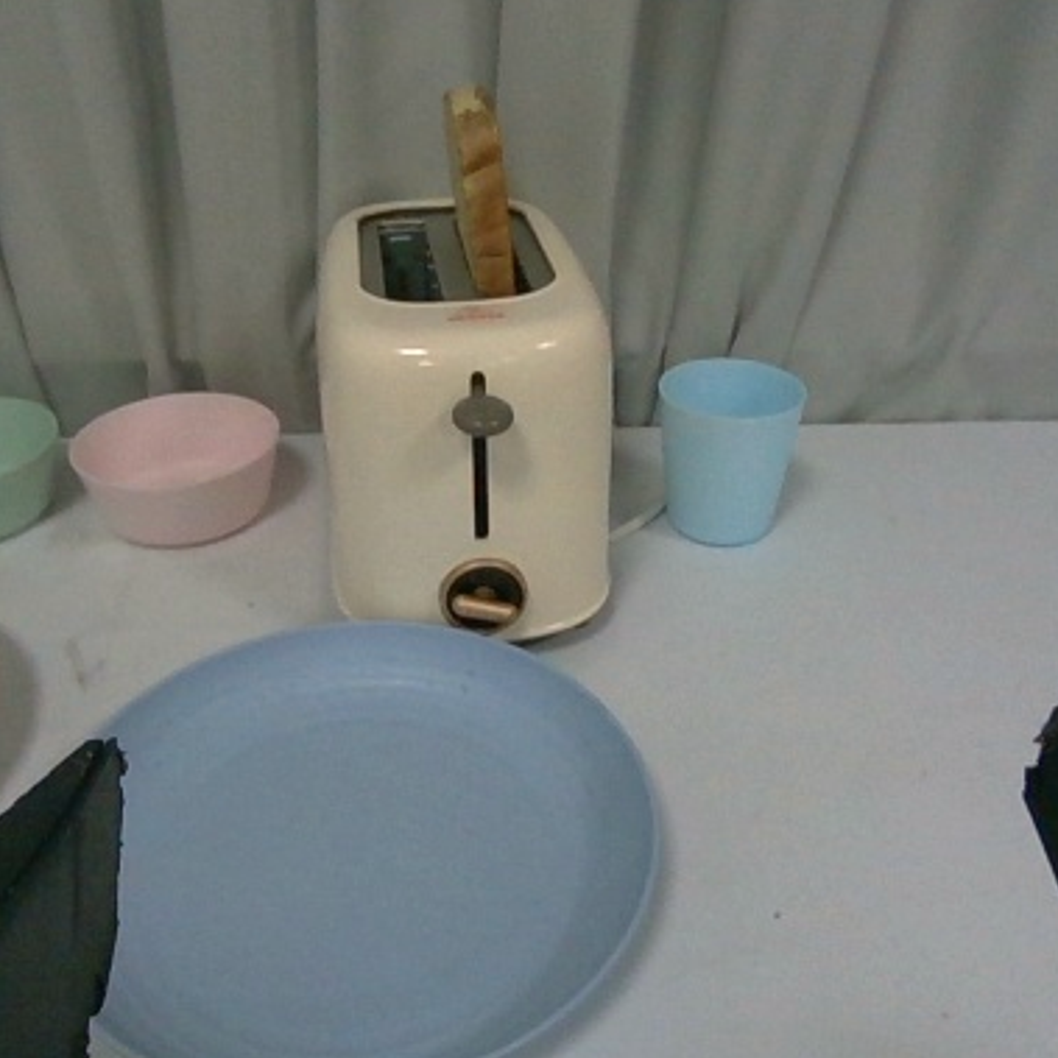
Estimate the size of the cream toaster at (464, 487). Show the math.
Real size ≈ 17.9 cm
Edge pixels: (464, 258), (464, 626)
Size in pixels = 626 - 258 = 368 px
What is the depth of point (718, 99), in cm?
59.6
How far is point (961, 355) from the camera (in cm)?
69.2
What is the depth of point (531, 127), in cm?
59.9
